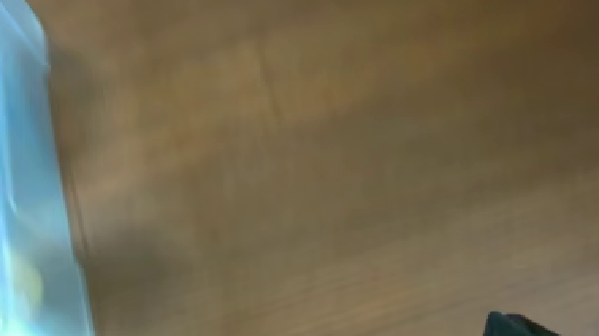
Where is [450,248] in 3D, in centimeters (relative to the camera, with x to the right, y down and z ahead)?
(9.8, 5.2, 35.1)

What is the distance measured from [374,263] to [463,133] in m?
0.116

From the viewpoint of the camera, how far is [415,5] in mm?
439

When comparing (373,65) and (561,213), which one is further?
(373,65)

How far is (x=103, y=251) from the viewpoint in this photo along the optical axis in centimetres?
37.7

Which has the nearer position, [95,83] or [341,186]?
[341,186]

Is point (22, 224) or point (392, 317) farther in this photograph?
point (392, 317)

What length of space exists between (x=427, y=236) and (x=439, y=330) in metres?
0.060

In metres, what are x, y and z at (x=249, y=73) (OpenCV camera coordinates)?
(-0.043, -0.080, 0.431)

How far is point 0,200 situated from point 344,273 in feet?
0.708

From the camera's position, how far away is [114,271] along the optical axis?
370 millimetres

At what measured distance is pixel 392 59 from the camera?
41.9 cm

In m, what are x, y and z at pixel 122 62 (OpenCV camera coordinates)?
(-0.162, -0.097, 0.454)

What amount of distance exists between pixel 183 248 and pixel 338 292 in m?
0.115

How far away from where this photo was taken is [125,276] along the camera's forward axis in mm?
367

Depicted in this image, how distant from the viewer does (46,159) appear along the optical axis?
1.253 feet

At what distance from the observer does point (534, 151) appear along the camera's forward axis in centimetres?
37.3

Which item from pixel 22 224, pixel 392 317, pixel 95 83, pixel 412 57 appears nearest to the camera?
pixel 22 224

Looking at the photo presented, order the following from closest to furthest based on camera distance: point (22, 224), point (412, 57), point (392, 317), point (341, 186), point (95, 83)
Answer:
point (22, 224) < point (392, 317) < point (341, 186) < point (412, 57) < point (95, 83)

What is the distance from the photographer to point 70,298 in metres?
0.339

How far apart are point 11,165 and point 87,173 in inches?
3.97

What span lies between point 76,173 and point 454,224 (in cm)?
29.2

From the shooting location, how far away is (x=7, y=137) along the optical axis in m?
0.313
